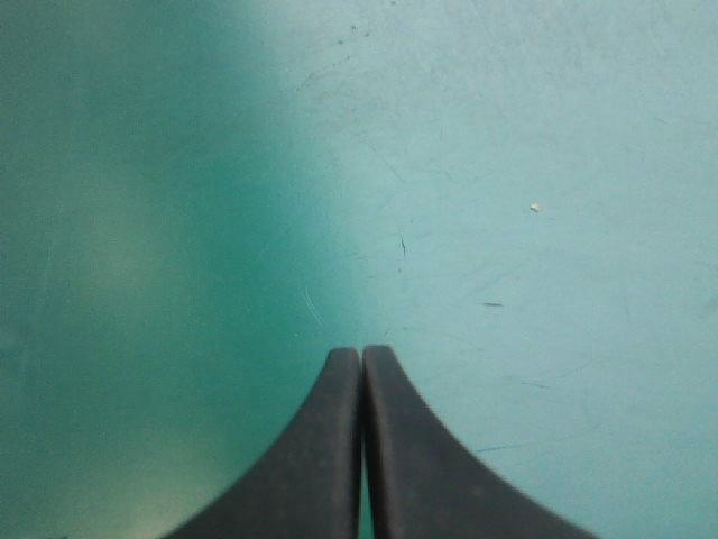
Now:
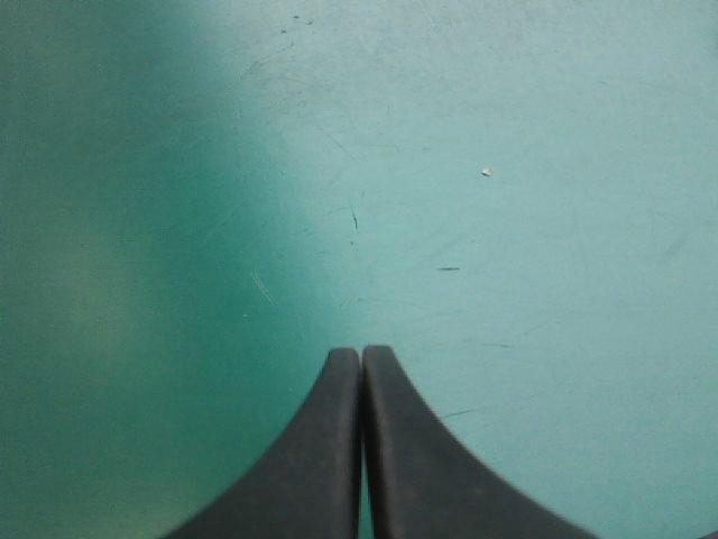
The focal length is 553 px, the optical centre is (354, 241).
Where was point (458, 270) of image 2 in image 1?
[502, 306]
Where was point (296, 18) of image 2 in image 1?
[354, 28]
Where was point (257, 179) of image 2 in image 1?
[309, 197]
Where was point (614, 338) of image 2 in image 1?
[650, 387]
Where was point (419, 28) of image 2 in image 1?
[476, 48]
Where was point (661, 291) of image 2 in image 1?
[701, 343]
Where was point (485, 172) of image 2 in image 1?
[534, 207]
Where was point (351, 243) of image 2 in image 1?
[399, 270]
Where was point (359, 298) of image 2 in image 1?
[404, 326]
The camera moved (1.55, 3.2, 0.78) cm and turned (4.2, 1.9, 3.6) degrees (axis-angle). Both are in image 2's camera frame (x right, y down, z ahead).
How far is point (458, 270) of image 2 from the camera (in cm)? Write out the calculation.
Match in image 1: (502, 306)
Lens distortion: small
With the camera's turn undone = (502, 306) rotated by (-4.2, -1.9, -3.6) degrees = (489, 338)
Parallax in y = 338 - 270 = 68 px
Pixels from centre = 338 - 241 = 97 px
Depth = (focal length * move down - pixels from centre * move ahead) / parallax = (553 * 3.2 - 97 * 0.78) / 68 = (1769.6 - 75.66) / 68 = 1693.94 / 68 = 24.9 cm
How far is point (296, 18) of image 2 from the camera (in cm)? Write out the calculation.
Match in image 1: (354, 28)
Lens distortion: small
With the camera's turn undone = (354, 28) rotated by (-4.2, -1.9, -3.6) degrees = (324, 74)
Parallax in y = 74 - 18 = 56 px
Pixels from centre = 74 - 241 = -167 px
Depth = (focal length * move down - pixels from centre * move ahead) / parallax = (553 * 3.2 - (-167) * 0.78) / 56 = (1769.6 - (-130.26)) / 56 = 1899.86 / 56 = 33.9 cm
